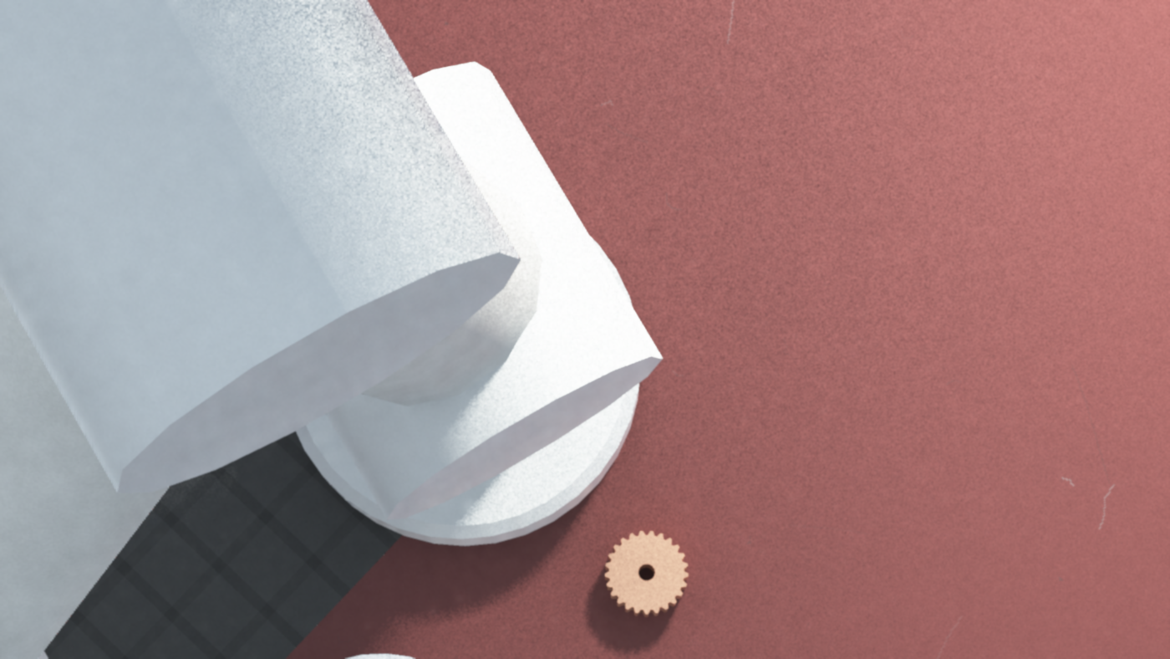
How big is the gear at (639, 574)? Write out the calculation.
Actual span ≈ 2.8 cm
Opposite edges: (605, 574), (688, 574)
Apparent span = 688 - 605 = 83 px
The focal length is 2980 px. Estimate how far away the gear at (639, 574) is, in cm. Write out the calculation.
Depth = focal length * actual span / apparent span = 2980 * 2.8 / 83 = 100.5 cm
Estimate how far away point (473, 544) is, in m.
1.010
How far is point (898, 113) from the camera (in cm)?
104.1
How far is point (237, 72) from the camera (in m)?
0.556
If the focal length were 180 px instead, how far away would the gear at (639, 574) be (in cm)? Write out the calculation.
Depth = focal length * actual span / apparent span = 180 * 2.8 / 83 = 6.1 cm
